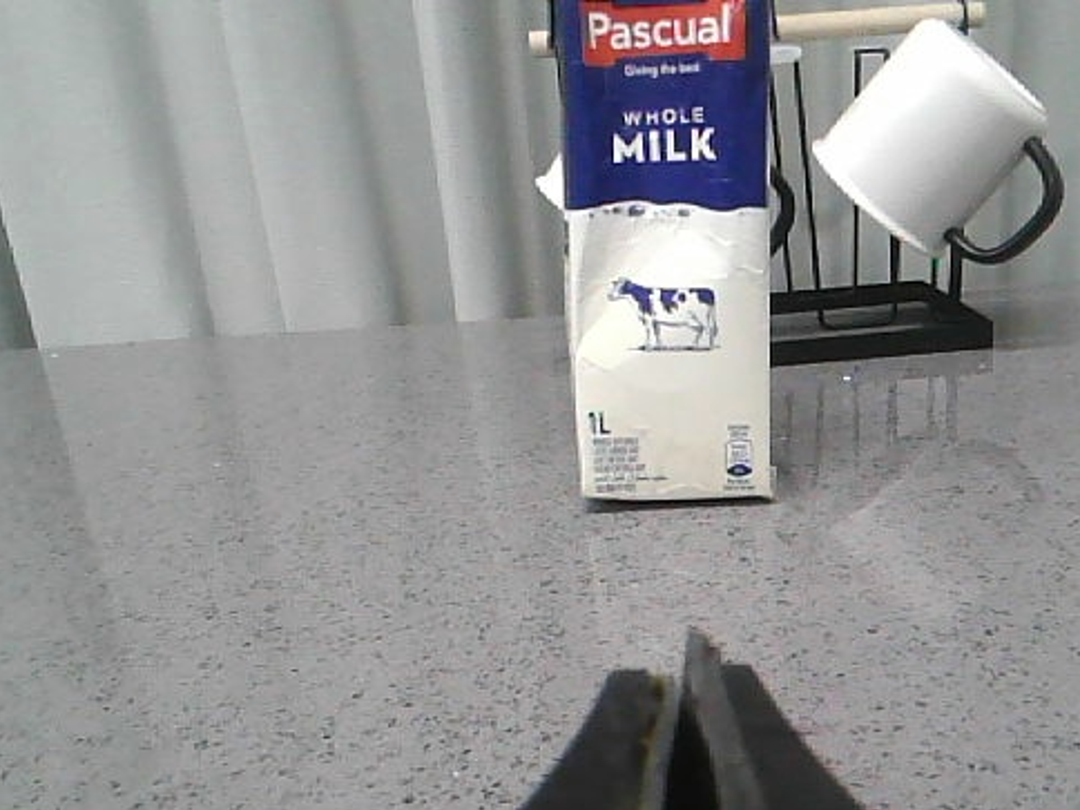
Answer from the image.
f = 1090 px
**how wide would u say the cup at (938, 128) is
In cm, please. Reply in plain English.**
The real width of the cup at (938, 128) is roughly 11.5 cm.

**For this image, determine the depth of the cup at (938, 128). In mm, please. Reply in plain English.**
Seen from the camera, the cup at (938, 128) lies at a depth of 536 mm.

